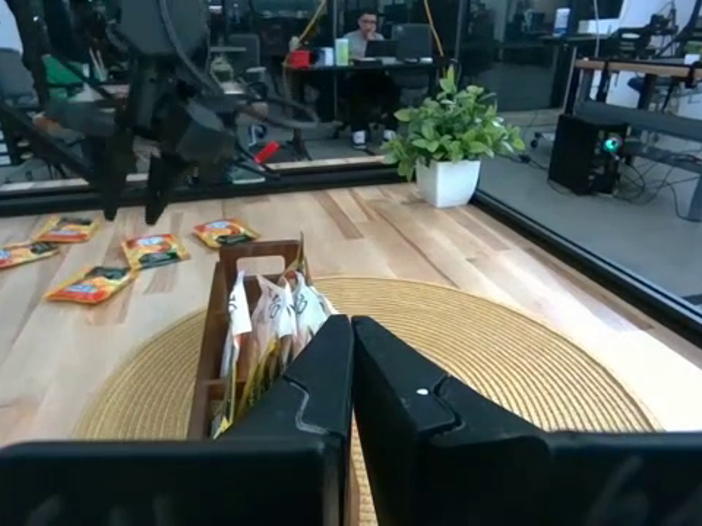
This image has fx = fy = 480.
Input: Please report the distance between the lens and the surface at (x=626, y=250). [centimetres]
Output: 241.7
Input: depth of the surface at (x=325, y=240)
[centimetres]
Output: 57.9
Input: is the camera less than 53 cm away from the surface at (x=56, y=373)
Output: yes
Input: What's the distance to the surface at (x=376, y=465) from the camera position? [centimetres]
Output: 8.5
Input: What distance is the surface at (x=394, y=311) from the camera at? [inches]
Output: 16.7
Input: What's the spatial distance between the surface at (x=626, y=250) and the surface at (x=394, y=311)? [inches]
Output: 93.8
